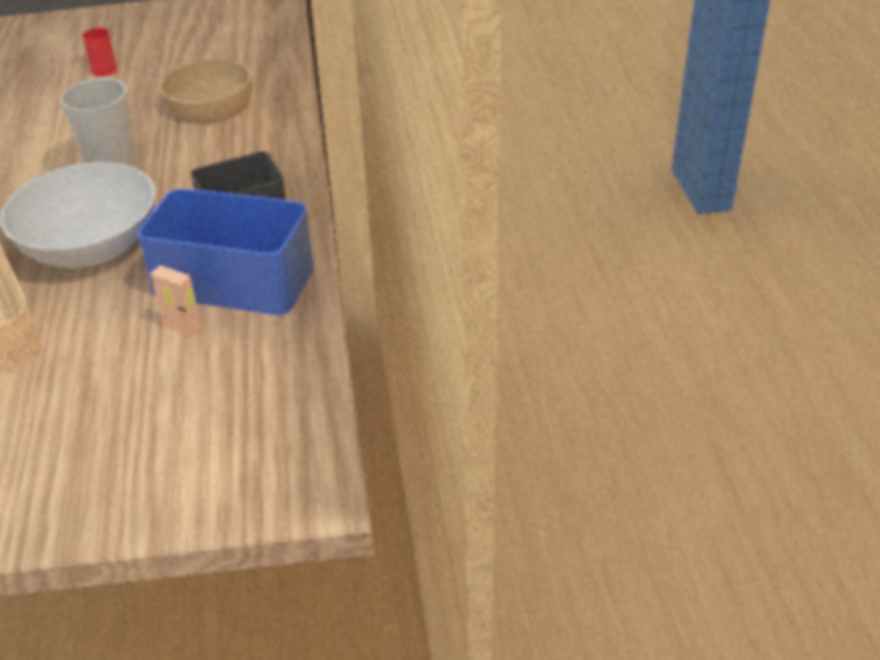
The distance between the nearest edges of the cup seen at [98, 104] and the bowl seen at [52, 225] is 0.022 metres.
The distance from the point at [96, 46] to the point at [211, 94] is 0.176 metres.
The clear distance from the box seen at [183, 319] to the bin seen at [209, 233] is 0.024 metres.
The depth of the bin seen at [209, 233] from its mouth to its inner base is 0.068 metres.
